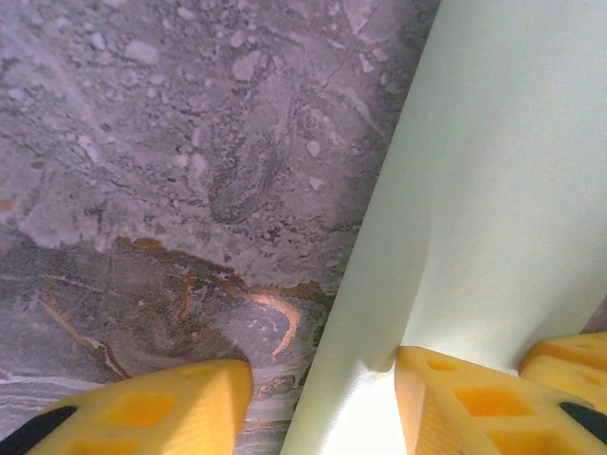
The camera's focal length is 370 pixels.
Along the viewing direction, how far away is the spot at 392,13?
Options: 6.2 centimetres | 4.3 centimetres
6.2 centimetres
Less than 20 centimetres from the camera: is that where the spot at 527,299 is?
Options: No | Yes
Yes
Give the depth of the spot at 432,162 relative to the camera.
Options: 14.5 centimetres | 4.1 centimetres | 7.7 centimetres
7.7 centimetres
